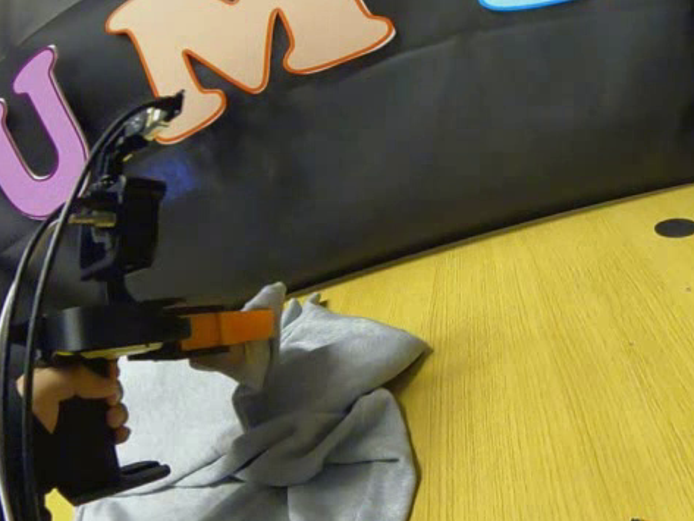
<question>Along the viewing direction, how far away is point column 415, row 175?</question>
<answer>25.9 in, roughly.</answer>
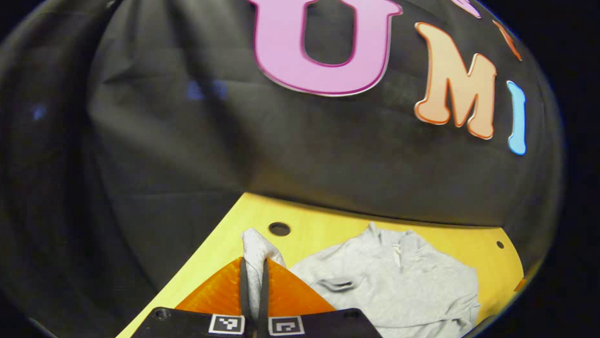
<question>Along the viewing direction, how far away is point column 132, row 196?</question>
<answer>17.3 in, roughly.</answer>
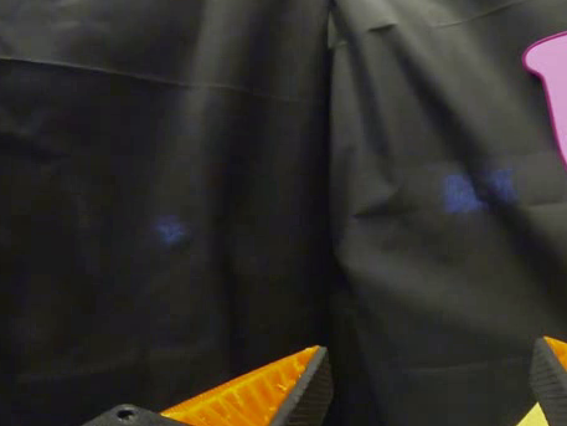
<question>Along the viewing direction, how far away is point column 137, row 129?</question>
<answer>18.4 in, roughly.</answer>
